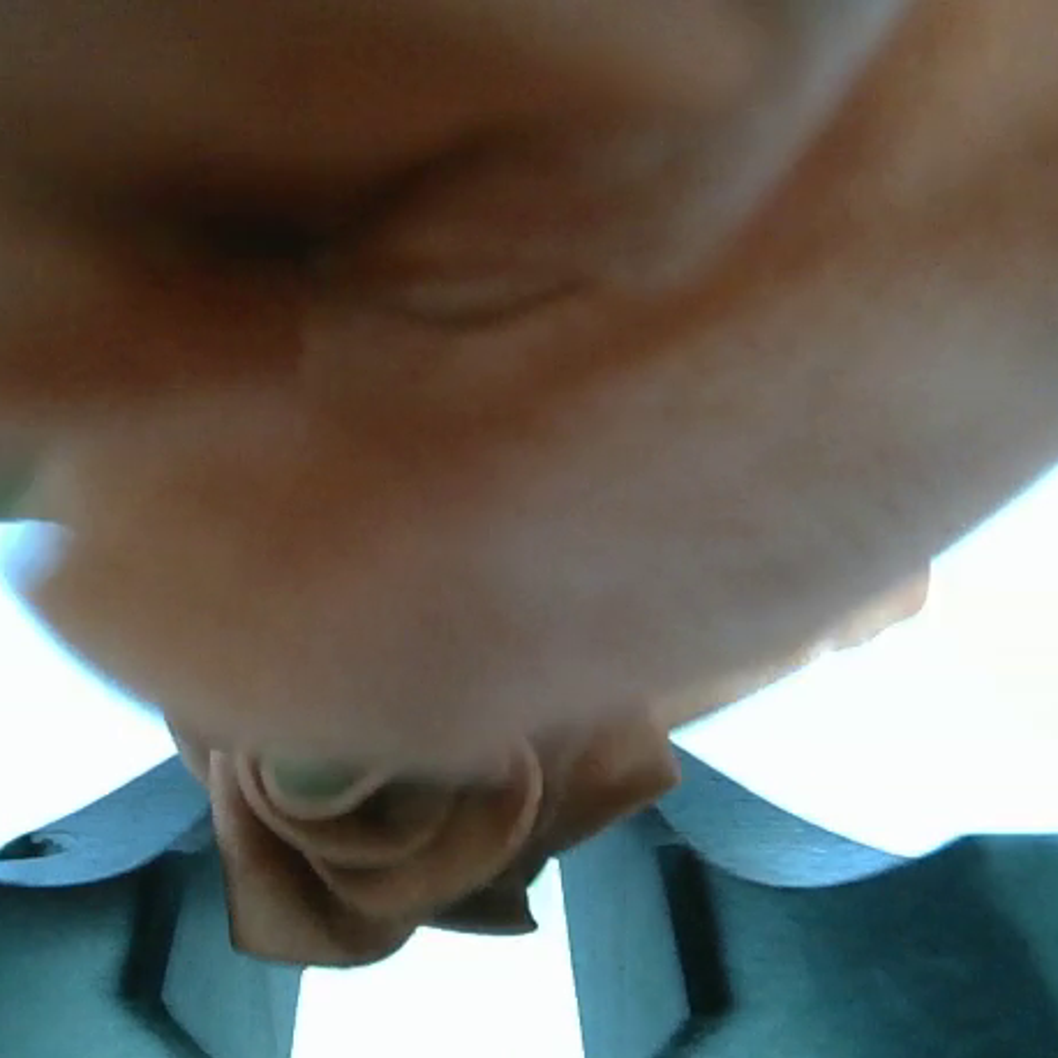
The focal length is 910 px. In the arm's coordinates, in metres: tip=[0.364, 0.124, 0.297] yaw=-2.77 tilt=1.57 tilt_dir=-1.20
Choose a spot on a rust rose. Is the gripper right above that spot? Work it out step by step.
Rust rose: at (363, 844)
Going straight down, the gripper lands at: (558, 1048)
Gap right in the image ≈ 0.003 m
Gap up in the image ≈ -0.050 m (as if seen from straight overhead; perspective puts the point's pixel above the landing spot)
Image right, in the arm's axes = (cos(yaw), sin(yaw)) = (cos(-2.77), sin(-2.77)) = (-0.932, -0.363)
Image up, in the arm's axes = (-sin(yaw), cos(yaw)) = (0.363, -0.932)
Move = gap right * image right + gap up * image up = 0.003 * (-0.932, -0.363) + (-0.050) * (0.363, -0.932) = (-0.021, 0.046) m
Goal = tip + move = (0.364, 0.124) + (-0.021, 0.046) = (0.343, 0.170) m
Distance to move = sqrt((-0.021)^2 + 0.046^2) = 0.051 m
Lined up (within 0.02 m)? 0.051 >= 0.02, so no
